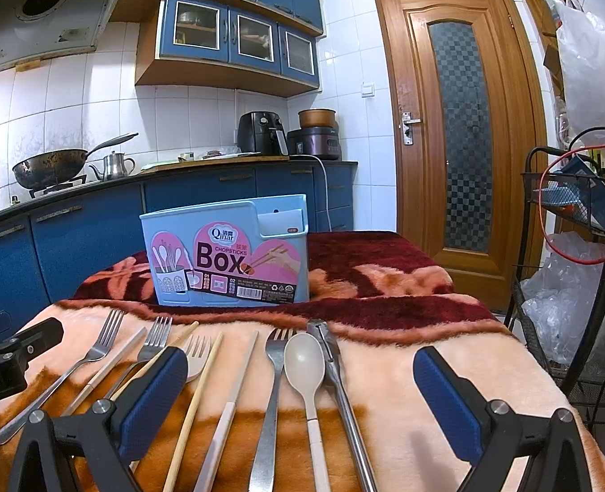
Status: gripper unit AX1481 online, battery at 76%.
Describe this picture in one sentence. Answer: A gripper reaches over a blanket-covered surface in a kitchen, where forks, chopsticks, a spoon and other utensils lie in front of a light blue plastic box.
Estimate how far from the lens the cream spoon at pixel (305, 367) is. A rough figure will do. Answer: 172 mm
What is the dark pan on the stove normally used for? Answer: It is normally used for frying or stir-frying food.
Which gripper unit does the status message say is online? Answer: The gripper unit that is online is AX1481.
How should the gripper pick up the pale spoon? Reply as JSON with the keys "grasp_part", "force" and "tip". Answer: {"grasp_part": "handle", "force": "gentle", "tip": "Close the jaws across the narrow handle and lift it without catching the blanket or the utensils beside it."}
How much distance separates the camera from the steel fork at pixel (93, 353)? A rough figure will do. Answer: 189 mm
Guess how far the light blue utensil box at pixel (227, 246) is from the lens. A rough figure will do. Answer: 271 mm
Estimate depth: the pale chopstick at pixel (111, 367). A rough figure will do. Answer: 172 mm
